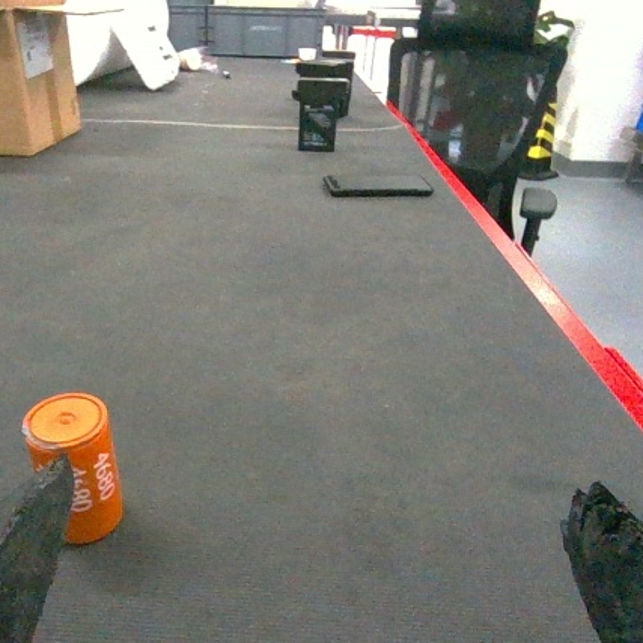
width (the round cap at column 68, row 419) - 4 centimeters
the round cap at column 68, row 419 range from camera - 33 centimeters
